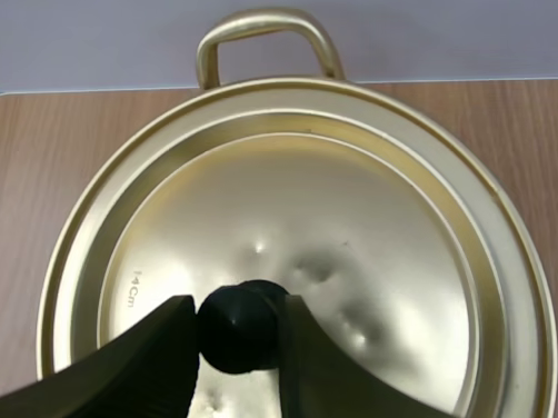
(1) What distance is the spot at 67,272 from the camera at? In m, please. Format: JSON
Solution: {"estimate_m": 0.164}
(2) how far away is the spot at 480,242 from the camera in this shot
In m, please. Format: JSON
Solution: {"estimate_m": 0.131}
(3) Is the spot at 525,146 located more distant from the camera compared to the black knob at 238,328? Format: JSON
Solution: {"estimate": true}
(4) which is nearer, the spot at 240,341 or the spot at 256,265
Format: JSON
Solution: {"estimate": "spot at 240,341"}
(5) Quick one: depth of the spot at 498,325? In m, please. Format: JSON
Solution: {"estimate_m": 0.127}
